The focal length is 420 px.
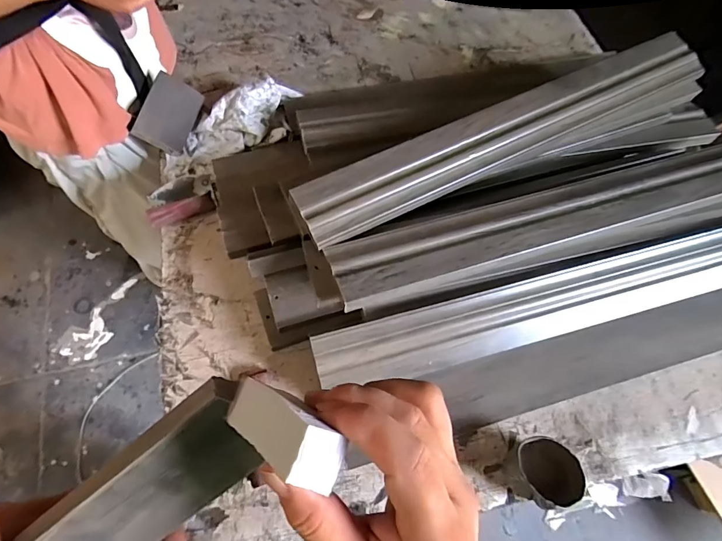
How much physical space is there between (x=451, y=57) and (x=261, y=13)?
1.148ft

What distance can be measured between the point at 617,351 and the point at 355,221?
0.34 metres

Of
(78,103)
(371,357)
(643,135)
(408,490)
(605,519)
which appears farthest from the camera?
(605,519)

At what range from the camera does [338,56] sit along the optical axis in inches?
28.22

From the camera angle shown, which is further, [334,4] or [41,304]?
[41,304]

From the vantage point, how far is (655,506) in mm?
1111

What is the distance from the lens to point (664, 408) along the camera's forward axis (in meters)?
0.51

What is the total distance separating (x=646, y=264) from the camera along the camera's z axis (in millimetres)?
515

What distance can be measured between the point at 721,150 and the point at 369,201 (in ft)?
1.55

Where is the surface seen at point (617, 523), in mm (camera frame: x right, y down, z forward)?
(659, 656, 1119)

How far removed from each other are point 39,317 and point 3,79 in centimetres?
102.2

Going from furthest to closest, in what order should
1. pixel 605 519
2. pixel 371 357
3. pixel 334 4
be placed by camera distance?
pixel 605 519 → pixel 334 4 → pixel 371 357

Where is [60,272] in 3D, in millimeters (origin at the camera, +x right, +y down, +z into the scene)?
(-960, 7, 1269)

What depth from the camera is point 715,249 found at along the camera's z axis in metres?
0.54

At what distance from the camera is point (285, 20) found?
740 mm

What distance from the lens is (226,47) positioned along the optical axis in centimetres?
70.2

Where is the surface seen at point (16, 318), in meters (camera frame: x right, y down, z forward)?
(-1.050, 0.148, 1.202)

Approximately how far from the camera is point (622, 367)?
0.50m

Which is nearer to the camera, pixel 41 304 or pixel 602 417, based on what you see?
pixel 602 417

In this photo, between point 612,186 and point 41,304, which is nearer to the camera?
point 612,186

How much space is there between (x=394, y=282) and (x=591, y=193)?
27.7 centimetres

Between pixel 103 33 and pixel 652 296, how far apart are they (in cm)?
76.0

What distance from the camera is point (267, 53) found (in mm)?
705
